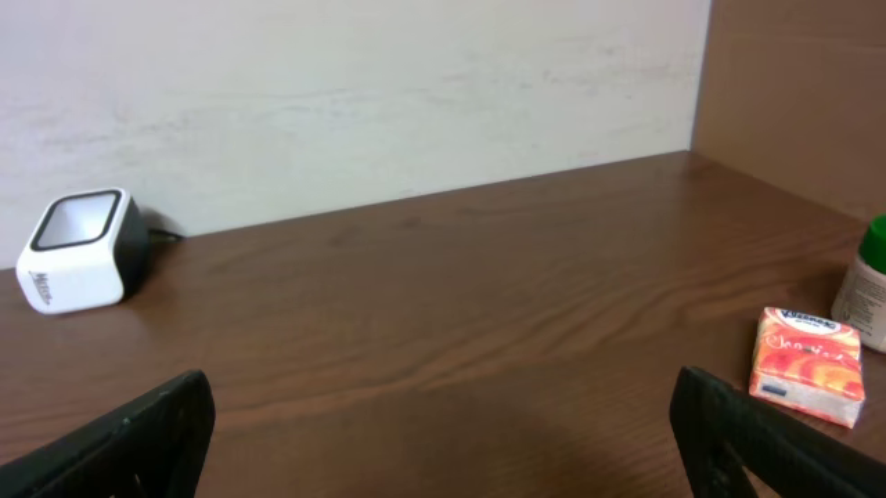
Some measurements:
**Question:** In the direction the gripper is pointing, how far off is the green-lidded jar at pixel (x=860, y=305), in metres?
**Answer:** 0.197 m

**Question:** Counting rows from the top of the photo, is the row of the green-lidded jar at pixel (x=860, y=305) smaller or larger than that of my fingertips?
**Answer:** smaller

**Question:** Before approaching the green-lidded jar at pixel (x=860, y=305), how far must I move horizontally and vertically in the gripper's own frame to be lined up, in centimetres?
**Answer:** right 29.3 cm / down 9.5 cm

